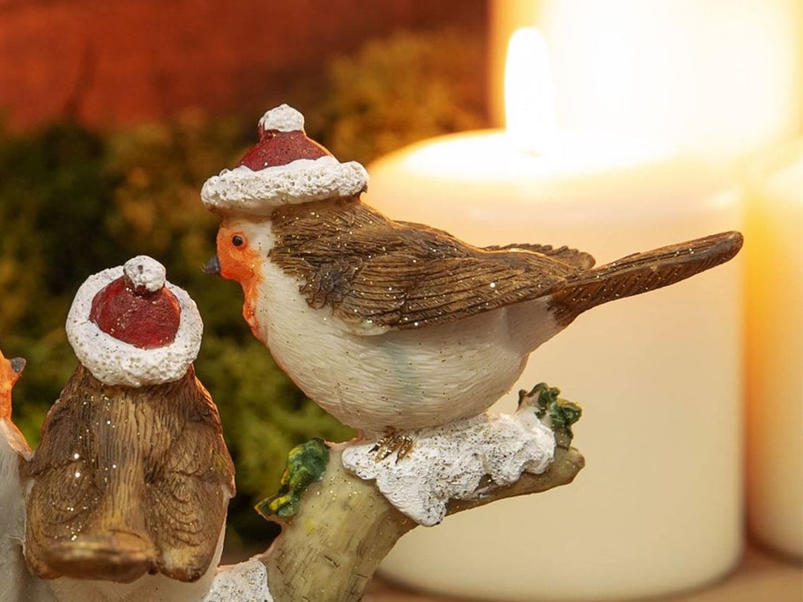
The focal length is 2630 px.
Operator: Which of these two is further from the camera: the robin bird figurine seen at (x=401, y=287), the white pillar candle seen at (x=599, y=367)?
Robot: The white pillar candle.
Operator: How long does the robin bird figurine seen at (x=401, y=287) measure from end to end?
Robot: 3.0 inches.
